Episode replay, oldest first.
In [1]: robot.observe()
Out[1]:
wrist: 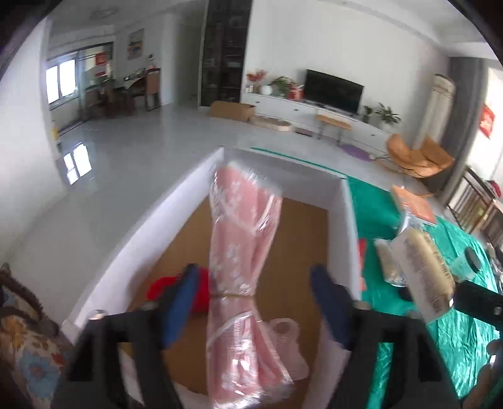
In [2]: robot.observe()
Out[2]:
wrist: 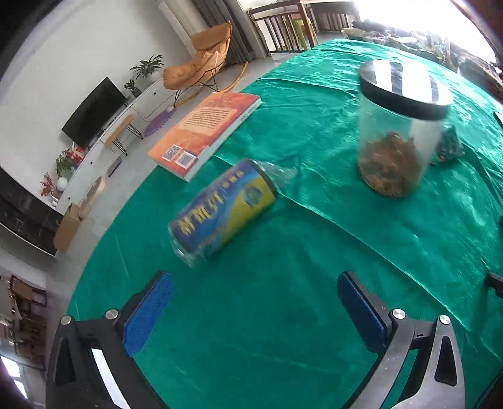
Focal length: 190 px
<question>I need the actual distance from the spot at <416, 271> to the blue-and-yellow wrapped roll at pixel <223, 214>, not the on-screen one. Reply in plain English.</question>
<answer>Looks like 0.19 m.</answer>
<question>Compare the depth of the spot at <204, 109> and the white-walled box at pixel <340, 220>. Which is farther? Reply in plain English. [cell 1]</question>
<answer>The spot at <204, 109> is deeper.</answer>
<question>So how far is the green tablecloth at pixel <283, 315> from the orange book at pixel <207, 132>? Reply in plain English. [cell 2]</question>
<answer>It comes to 0.29 m.</answer>
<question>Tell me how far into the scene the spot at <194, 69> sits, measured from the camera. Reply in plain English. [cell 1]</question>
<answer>I'd say 2.90 m.</answer>
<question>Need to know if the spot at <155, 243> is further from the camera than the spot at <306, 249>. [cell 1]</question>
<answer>No.</answer>
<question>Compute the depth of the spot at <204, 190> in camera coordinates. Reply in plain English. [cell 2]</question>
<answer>The camera is 0.20 m from the spot at <204, 190>.</answer>
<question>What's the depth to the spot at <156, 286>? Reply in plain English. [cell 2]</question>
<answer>I'd say 0.09 m.</answer>
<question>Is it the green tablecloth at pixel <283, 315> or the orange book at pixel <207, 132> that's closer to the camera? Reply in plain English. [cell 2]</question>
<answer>That would be the green tablecloth.</answer>
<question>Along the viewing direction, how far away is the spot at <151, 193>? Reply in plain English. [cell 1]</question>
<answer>Its depth is about 1.37 m.</answer>
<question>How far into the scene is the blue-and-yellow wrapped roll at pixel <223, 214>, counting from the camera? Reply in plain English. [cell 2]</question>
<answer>0.18 m or so.</answer>
